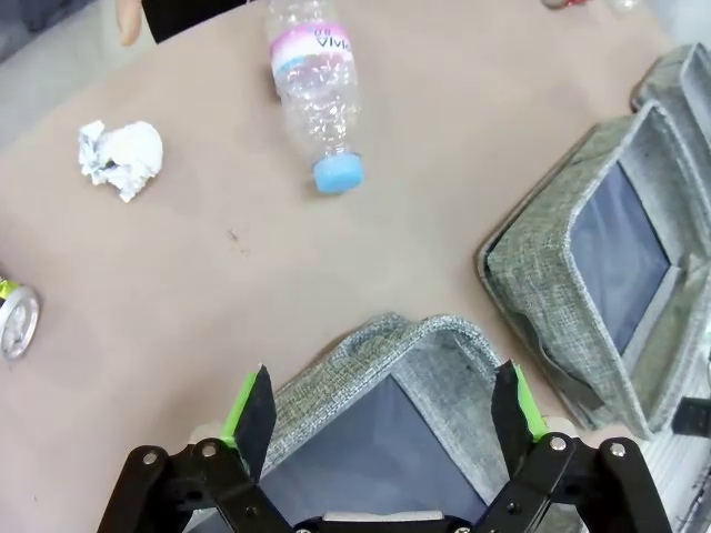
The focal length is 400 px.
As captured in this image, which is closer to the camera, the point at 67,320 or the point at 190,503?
the point at 190,503

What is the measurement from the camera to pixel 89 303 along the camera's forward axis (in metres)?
0.222

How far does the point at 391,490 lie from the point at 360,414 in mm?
65

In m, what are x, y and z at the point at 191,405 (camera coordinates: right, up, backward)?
(-0.110, -0.086, -0.235)

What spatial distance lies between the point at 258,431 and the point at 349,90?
0.219 m

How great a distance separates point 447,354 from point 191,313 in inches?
6.75

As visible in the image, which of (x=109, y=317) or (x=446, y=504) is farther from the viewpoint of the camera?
(x=446, y=504)

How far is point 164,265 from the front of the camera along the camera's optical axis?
24.1 cm

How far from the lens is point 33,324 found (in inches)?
7.88

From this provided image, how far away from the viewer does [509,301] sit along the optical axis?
0.944ft

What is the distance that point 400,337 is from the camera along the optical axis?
0.679ft

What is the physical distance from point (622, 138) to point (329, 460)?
34.0cm

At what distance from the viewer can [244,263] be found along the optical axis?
25.7 cm

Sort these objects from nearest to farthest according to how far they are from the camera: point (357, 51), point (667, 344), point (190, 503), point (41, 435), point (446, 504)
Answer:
point (190, 503) → point (41, 435) → point (446, 504) → point (357, 51) → point (667, 344)

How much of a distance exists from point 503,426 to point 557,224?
0.165 meters

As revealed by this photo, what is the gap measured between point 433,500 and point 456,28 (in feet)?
1.390

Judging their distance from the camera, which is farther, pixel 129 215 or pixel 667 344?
pixel 667 344

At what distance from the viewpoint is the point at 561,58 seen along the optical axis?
38.7 centimetres

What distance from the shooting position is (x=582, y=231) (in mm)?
346

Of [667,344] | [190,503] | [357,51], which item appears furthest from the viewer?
[667,344]

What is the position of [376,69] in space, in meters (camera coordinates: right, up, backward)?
(0.012, 0.169, -0.307)

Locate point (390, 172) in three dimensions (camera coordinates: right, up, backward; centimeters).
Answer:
(2.2, 7.5, -29.7)

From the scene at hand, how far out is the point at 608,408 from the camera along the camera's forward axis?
10.59 inches
